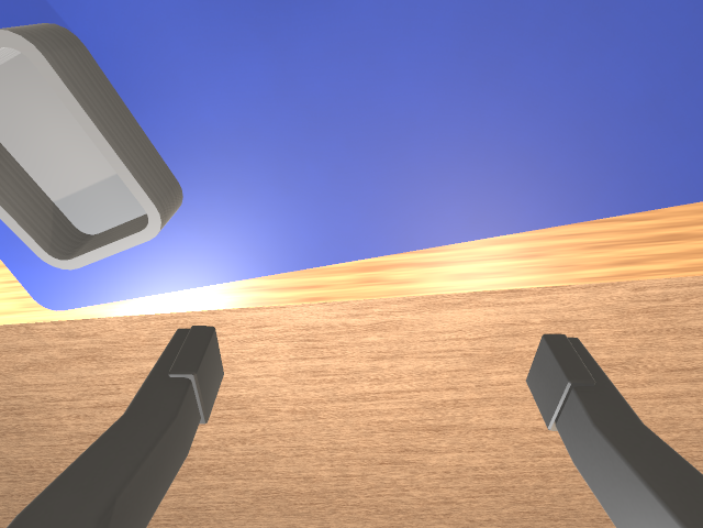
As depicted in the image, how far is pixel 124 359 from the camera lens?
1.42 meters

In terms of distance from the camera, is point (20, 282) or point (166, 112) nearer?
point (166, 112)

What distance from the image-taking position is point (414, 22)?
191mm

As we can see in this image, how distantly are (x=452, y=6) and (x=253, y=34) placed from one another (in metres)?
0.09

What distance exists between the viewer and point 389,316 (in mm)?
1277

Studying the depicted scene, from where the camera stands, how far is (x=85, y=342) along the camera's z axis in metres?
1.38

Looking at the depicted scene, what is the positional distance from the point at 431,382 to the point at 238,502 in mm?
1189

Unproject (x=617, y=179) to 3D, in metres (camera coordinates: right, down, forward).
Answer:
(0.148, -0.047, 0.230)

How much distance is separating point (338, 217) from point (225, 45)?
0.346 ft

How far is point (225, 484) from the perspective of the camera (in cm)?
186.5

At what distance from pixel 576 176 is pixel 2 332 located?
1729 millimetres

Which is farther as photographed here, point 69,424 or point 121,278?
point 69,424

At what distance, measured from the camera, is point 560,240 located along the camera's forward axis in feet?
0.84

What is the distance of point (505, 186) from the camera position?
0.769ft

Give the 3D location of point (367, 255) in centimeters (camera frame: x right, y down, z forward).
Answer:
(1.0, -0.5, 26.3)

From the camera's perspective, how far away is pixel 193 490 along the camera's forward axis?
6.232 ft

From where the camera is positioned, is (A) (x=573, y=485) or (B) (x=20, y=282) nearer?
(B) (x=20, y=282)
